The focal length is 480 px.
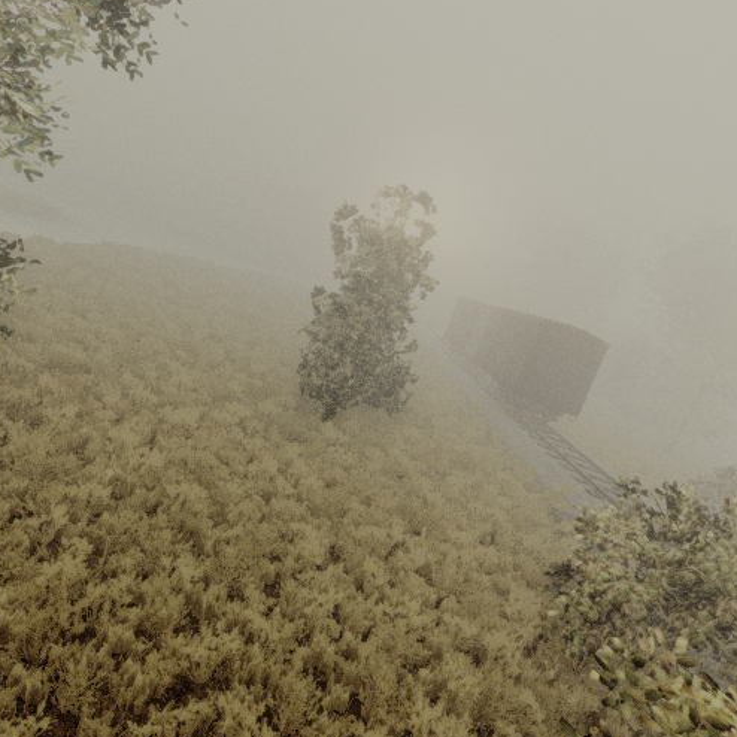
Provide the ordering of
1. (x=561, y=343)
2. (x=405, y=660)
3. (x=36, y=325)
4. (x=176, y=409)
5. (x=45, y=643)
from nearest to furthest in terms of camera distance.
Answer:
(x=45, y=643), (x=405, y=660), (x=176, y=409), (x=36, y=325), (x=561, y=343)

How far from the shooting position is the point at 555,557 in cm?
1043

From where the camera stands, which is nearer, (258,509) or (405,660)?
(405,660)

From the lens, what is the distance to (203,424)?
431 inches

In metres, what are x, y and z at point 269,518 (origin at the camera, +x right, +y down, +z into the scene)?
(-1.78, 2.67, 8.77)

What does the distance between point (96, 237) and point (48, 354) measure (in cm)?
3257

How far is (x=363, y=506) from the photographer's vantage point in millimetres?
9894

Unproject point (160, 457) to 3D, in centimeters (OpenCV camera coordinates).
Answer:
(-361, 152, 841)

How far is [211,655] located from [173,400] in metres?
6.81

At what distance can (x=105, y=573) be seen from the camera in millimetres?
6404

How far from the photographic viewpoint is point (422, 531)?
9.75 m

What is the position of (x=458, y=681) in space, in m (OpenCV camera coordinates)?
(1.18, 4.05, 6.49)

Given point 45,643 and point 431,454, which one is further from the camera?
point 431,454

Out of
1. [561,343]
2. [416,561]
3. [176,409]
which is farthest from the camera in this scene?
[561,343]

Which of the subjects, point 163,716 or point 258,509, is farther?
point 258,509

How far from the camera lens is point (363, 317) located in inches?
557

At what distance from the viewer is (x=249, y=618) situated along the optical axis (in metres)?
6.04

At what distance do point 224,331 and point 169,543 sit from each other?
14.0 m
